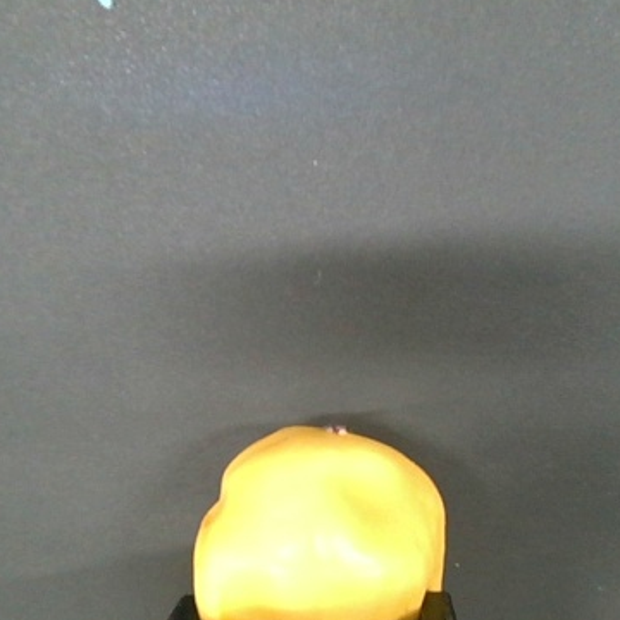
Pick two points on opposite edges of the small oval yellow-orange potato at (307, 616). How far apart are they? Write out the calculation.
Actual size ≈ 4.5 cm
Edge pixels: (200, 616), (417, 616)
Size in pixels = 417 - 200 = 217 px
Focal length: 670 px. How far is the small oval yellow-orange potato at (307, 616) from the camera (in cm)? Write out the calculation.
Depth = focal length * actual size / size in pixels = 670 * 4.5 / 217 = 13.9 cm
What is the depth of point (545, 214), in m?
0.162
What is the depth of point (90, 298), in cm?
16.1
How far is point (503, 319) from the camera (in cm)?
17.0
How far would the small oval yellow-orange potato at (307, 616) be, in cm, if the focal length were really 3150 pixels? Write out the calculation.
Depth = focal length * actual size / size in pixels = 3150 * 4.5 / 217 = 65.3 cm
